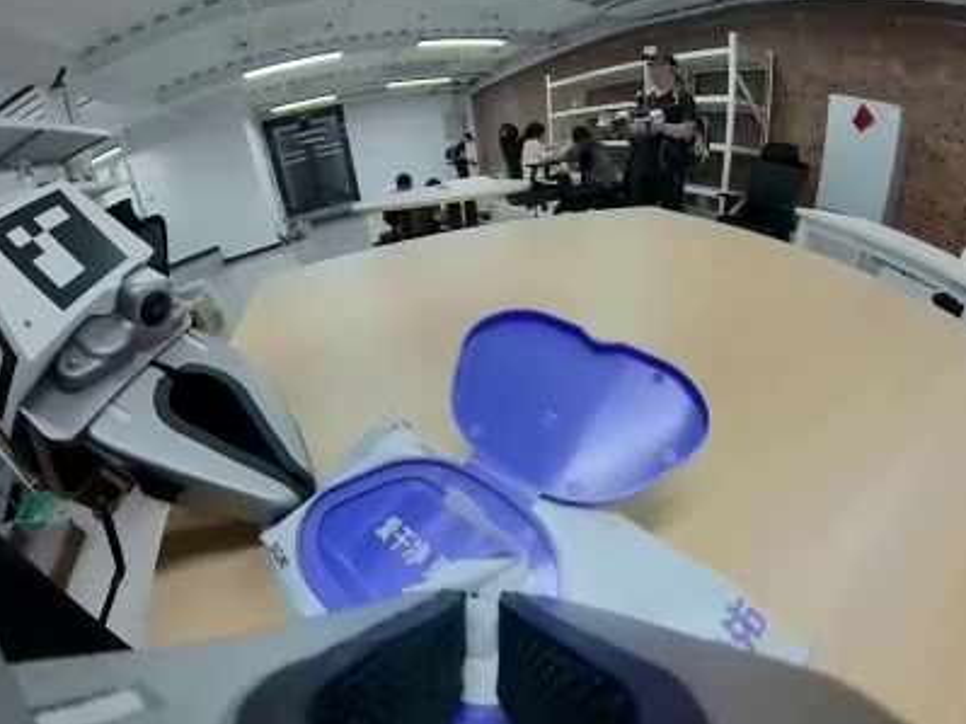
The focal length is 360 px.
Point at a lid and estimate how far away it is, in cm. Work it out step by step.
Pixel: (567, 415)
Opposite edges: (456, 374), (681, 464)
Apparent size = √((681 - 456)² + (464 - 374)²) = 242 px
Physical size ≈ 10.0 cm
Distance from the camera = focal length × physical size / apparent size = 360 × 10.0 / 242 = 14.9 cm
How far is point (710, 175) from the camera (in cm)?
312.9
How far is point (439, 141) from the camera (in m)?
5.706
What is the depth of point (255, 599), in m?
0.148
